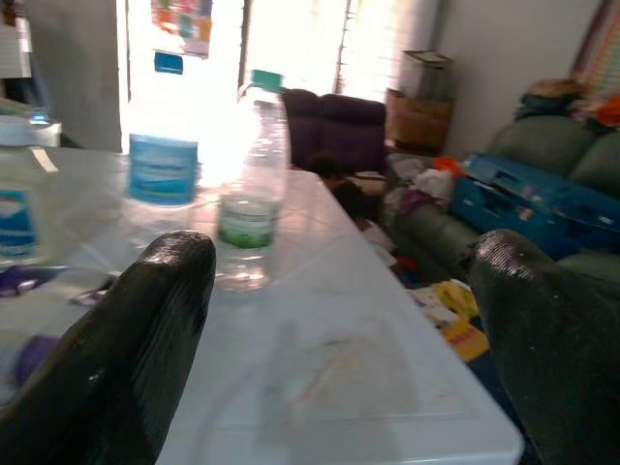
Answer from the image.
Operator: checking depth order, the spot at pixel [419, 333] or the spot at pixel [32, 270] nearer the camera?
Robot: The spot at pixel [32, 270]
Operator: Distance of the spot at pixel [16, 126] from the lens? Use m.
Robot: 0.320 m
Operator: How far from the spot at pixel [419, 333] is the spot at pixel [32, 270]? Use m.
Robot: 0.335 m
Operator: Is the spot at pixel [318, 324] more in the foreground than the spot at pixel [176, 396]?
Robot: No
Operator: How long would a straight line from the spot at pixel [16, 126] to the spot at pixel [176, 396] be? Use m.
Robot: 0.344 m
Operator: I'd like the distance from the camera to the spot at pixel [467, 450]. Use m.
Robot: 0.255 m
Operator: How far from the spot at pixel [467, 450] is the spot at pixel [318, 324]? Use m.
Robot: 0.154 m
